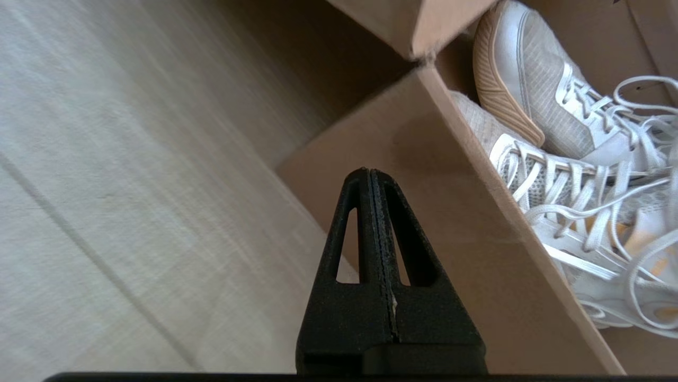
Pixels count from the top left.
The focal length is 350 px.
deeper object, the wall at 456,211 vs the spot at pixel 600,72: the spot at pixel 600,72
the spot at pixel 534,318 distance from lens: 0.124 m
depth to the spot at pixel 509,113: 0.235 m
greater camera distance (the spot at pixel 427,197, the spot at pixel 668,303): the spot at pixel 668,303
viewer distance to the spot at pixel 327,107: 0.223 m
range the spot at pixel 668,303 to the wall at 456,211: 0.182 m
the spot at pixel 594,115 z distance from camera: 0.242 m
